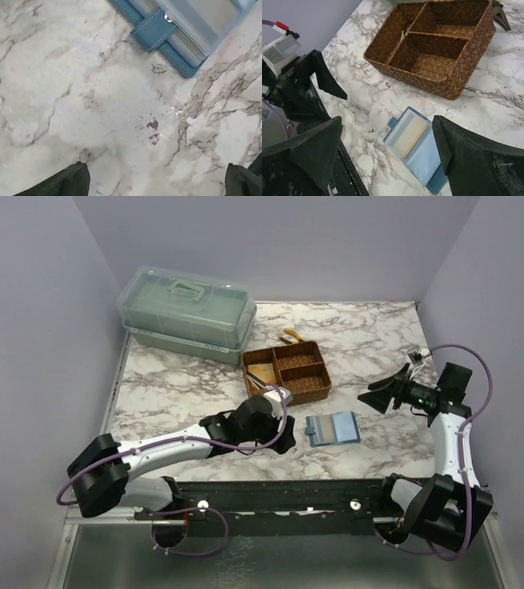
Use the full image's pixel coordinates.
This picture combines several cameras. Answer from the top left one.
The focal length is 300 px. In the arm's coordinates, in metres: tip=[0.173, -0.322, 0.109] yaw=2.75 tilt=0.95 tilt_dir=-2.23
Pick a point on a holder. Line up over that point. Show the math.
Holder: pixel (190, 0)
Going straight down, the gripper lands at: (118, 161)
Offset right in the picture ≈ 0.052 m
Offset up in the picture ≈ 0.126 m
Picture right, in the arm's axes = (cos(yaw), sin(yaw)) = (cos(2.75), sin(2.75)) = (-0.924, 0.382)
Picture up, in the arm's axes = (-sin(yaw), cos(yaw)) = (-0.382, -0.924)
Move = offset right * picture right + offset up * picture up = 0.052 * (-0.924, 0.382) + 0.126 * (-0.382, -0.924) = (-0.096, -0.097) m
New position = tip + move = (0.173, -0.322) + (-0.096, -0.097) = (0.077, -0.419) m
Distance to move = sqrt((-0.096)^2 + (-0.097)^2) = 0.136 m
Lined up before the move (within 0.02 m)? 0.136 >= 0.02, so no
